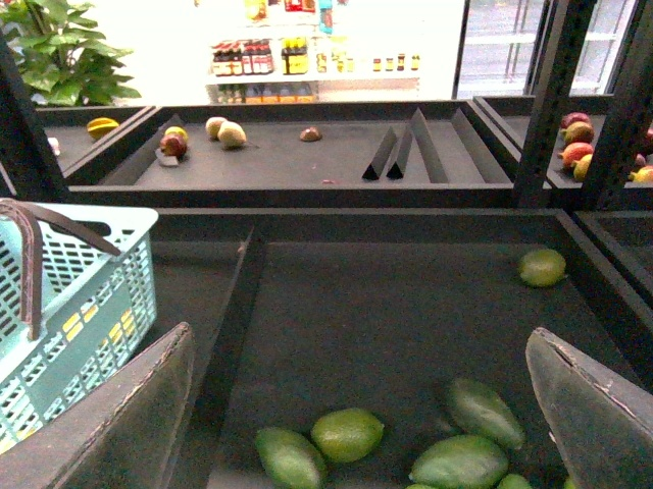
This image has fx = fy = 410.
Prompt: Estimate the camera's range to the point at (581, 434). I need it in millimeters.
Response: 81 millimeters

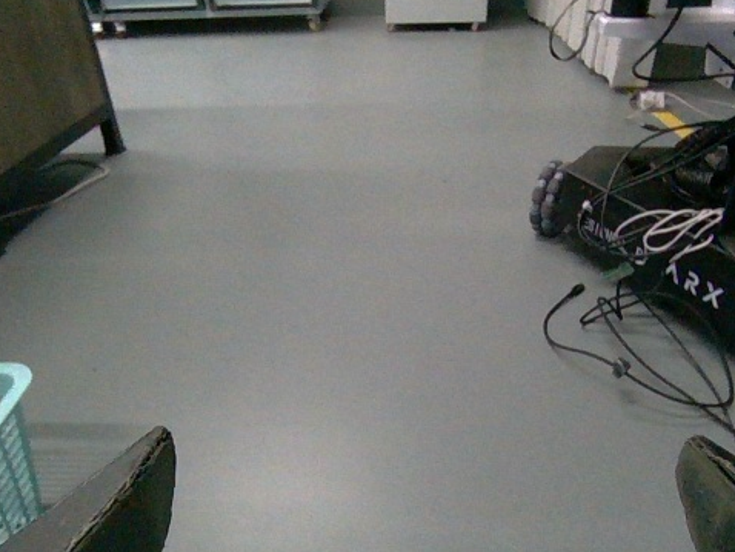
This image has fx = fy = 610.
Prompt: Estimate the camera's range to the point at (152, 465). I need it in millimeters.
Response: 89 millimeters

